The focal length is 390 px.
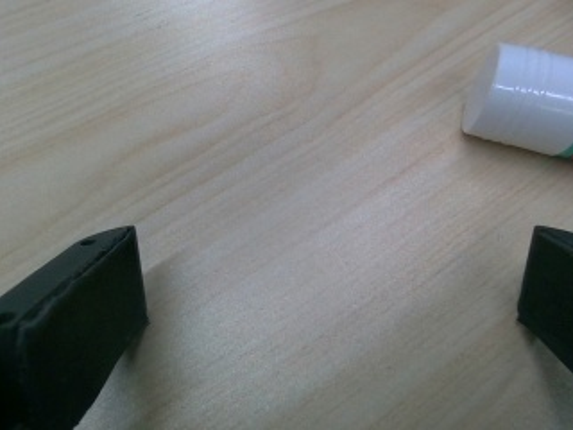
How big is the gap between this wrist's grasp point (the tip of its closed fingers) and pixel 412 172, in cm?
3.4

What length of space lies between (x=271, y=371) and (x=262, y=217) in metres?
0.041

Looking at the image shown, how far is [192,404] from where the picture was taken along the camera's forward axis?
9.0cm

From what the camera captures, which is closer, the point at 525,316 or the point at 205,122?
the point at 525,316

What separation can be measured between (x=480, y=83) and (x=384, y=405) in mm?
92

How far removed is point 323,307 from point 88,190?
0.077m

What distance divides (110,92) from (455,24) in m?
0.129

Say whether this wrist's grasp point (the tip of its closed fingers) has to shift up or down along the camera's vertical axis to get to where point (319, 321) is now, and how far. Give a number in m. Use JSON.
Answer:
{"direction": "down", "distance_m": 0.019}

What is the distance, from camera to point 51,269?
6.7 cm

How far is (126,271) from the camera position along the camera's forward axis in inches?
3.08

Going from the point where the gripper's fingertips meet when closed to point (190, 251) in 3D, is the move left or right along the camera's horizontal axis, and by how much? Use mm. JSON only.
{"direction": "left", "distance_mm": 37}

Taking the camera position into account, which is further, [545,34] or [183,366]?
[545,34]

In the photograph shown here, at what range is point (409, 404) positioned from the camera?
89mm

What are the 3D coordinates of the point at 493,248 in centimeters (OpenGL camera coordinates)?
(5.7, -0.9, -10.6)

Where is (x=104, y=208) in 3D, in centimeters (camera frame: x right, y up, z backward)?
(-5.3, 0.2, -11.3)

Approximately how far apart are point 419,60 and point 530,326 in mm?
95

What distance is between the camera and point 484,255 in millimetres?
105

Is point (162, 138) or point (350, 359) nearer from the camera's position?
point (350, 359)

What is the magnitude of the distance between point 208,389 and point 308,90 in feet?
0.315

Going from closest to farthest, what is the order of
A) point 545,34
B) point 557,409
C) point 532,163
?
point 557,409 < point 532,163 < point 545,34

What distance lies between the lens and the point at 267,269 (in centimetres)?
10.4

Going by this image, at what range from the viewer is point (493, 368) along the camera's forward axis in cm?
9.2

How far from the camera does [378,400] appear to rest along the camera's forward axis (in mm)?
90

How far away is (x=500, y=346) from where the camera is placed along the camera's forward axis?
3.71 inches

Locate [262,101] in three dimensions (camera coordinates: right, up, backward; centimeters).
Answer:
(-0.8, 3.8, -13.0)

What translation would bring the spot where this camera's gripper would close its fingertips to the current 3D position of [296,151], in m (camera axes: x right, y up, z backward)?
(-0.008, 0.027, -0.007)

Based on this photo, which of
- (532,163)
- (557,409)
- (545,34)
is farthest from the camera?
(545,34)
